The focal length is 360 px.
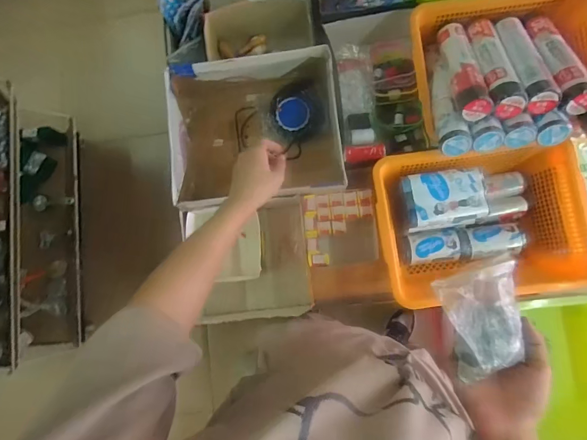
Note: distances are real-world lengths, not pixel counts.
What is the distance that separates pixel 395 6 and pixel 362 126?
0.832ft

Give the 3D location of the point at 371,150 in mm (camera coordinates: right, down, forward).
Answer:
(155, -137, 718)

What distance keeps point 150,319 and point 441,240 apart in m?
0.549

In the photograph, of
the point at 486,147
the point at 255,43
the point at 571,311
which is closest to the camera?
the point at 486,147

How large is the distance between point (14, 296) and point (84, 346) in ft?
3.996

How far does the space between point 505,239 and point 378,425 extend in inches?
21.36

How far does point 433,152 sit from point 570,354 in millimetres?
900

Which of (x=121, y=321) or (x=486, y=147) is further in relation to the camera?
(x=486, y=147)

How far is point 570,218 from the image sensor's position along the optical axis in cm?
66.8

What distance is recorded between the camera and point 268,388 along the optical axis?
459mm

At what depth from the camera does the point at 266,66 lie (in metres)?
0.752

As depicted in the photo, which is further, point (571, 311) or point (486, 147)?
point (571, 311)

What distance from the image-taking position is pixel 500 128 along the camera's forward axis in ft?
2.042

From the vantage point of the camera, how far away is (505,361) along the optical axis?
0.407 metres

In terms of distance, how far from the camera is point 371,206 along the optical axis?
2.344ft

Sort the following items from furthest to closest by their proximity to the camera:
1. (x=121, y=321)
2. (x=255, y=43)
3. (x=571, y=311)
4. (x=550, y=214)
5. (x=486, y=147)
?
1. (x=571, y=311)
2. (x=255, y=43)
3. (x=550, y=214)
4. (x=486, y=147)
5. (x=121, y=321)

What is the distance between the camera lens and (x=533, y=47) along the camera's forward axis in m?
0.657

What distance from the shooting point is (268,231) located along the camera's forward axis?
0.809 m

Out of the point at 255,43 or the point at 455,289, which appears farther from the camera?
the point at 255,43

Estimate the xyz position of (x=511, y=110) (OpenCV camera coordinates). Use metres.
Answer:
(0.366, -0.183, 0.609)

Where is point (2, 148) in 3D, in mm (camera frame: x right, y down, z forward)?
(-929, -228, 1161)

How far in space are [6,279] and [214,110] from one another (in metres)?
0.964

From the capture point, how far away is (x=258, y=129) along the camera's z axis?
0.922m
